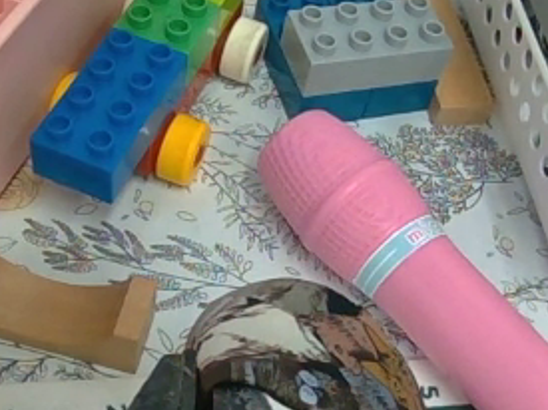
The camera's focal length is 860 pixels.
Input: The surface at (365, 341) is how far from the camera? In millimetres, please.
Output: roughly 143 mm
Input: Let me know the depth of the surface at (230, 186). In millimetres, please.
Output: roughly 351 mm
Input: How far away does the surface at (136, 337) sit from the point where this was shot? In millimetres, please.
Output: roughly 277 mm
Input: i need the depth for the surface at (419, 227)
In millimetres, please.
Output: roughly 302 mm
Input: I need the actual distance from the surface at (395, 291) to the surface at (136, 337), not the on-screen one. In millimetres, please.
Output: roughly 91 mm
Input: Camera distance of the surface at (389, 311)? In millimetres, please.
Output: roughly 307 mm
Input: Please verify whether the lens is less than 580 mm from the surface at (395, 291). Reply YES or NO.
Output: YES
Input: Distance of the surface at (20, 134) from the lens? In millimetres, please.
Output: roughly 319 mm
